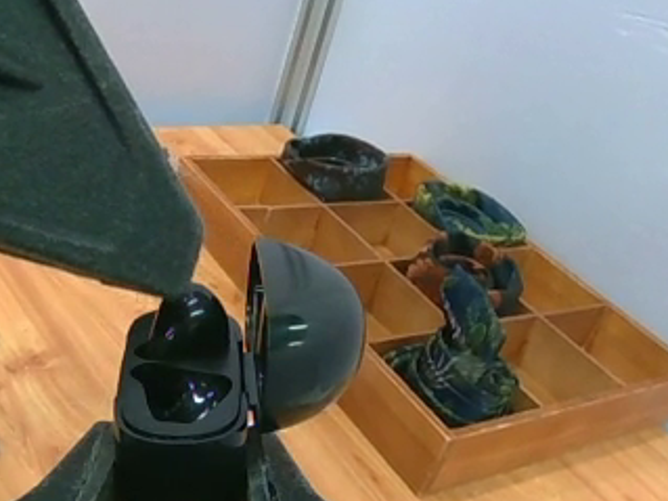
Input: what depth is the glossy black earbud @ (x=189, y=338) at
(in centimetres) Leave out the unit.
Output: 13.3
Input: The surface at (x=193, y=11) vs the black charging case @ (x=181, y=439): is the first one farther from the camera? Write 1 for yes and 0 for no.
Output: 1
Input: Find the depth of the surface at (x=377, y=470). (in centimetres) Leave out the unit.
Output: 49.2
Input: The surface at (x=629, y=137) — depth? (in centimetres) Leave out the unit.
Output: 67.9
Input: Compute the depth of the surface at (x=560, y=246) in camera coordinates. (in centimetres) Leave out the unit.
Output: 73.5
Input: Find the depth of the surface at (x=223, y=141). (in centimetres) Leave out the unit.
Output: 86.2
